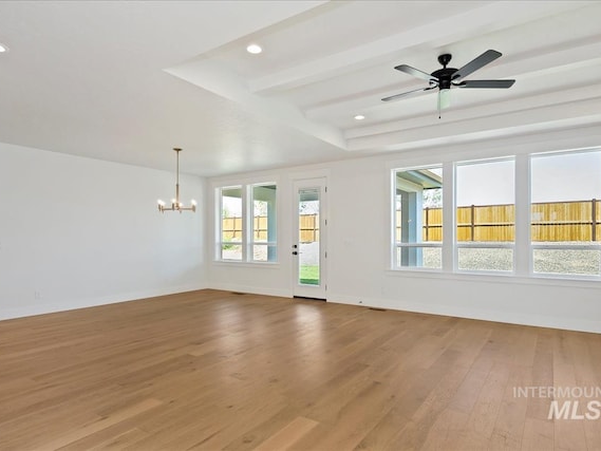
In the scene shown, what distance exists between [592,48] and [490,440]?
329cm

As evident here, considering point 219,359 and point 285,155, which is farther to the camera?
point 285,155

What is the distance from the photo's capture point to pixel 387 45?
115 inches

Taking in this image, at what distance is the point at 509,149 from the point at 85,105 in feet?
18.8

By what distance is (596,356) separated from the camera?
3.62m

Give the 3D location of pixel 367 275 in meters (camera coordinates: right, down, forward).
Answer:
(1.24, 0.92, 6.37)

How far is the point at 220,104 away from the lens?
150 inches

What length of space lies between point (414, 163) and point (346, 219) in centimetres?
160

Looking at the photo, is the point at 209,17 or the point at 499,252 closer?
the point at 209,17

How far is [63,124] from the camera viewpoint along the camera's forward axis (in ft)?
15.1

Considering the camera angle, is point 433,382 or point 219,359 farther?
point 219,359

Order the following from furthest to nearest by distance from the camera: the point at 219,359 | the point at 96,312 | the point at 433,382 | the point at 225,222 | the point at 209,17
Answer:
1. the point at 225,222
2. the point at 96,312
3. the point at 219,359
4. the point at 433,382
5. the point at 209,17

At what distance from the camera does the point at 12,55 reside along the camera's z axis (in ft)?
9.34

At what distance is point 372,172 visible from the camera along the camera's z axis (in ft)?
20.9

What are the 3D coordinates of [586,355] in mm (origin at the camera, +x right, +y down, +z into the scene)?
(3075, 1395, 3654)

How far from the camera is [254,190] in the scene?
821cm

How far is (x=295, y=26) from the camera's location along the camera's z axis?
2782 mm

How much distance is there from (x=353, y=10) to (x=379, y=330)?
3775mm

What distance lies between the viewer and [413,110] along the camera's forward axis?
4.67 metres

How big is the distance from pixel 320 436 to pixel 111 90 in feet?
12.1

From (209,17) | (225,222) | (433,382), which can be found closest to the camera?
(209,17)

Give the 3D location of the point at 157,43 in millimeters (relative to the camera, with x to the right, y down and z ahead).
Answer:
(-1102, -1406, 2680)

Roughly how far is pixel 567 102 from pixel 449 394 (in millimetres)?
3798
